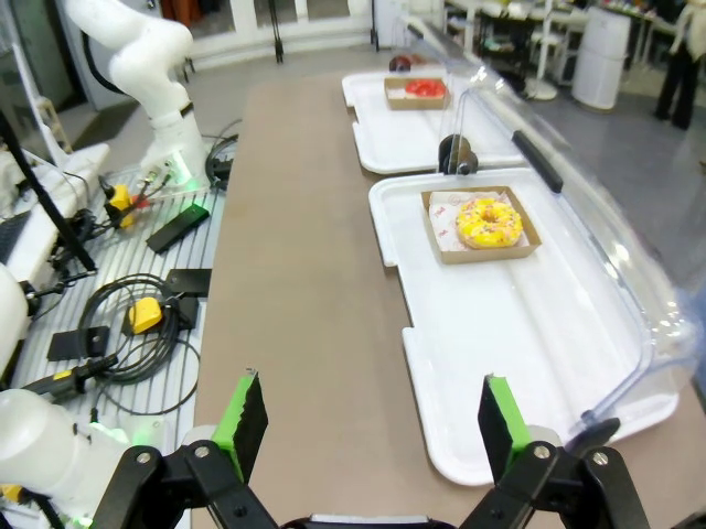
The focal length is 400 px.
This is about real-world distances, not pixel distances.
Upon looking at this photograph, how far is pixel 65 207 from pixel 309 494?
0.960 metres

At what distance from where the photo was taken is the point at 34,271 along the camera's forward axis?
0.720m

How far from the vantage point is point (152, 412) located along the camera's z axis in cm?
55.3

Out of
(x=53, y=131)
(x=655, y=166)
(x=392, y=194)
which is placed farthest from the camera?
(x=53, y=131)

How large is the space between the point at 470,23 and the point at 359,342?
10.886 ft

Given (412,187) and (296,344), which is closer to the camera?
(296,344)

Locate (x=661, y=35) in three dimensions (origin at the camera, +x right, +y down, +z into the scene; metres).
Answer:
(4.091, -3.172, 3.453)

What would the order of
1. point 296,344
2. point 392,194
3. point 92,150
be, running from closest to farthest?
point 296,344 → point 392,194 → point 92,150

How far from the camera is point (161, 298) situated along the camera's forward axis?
27.53 inches

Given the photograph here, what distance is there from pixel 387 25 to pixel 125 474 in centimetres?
447.5

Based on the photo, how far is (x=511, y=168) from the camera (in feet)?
2.116

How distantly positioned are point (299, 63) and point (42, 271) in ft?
11.576

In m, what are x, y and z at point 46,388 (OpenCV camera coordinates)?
(-0.536, 0.200, 0.531)

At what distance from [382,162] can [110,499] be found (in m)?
0.674

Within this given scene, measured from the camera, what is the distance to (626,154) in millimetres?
2320

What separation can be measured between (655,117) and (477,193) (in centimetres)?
371.2

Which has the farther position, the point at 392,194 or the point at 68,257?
the point at 68,257

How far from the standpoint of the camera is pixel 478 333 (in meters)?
0.443

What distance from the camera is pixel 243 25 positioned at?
3610 mm

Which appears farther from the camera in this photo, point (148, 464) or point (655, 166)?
point (655, 166)

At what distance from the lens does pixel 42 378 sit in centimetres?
54.2

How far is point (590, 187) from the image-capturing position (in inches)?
12.24

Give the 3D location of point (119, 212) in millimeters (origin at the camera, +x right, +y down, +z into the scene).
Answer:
(-552, -145, 824)
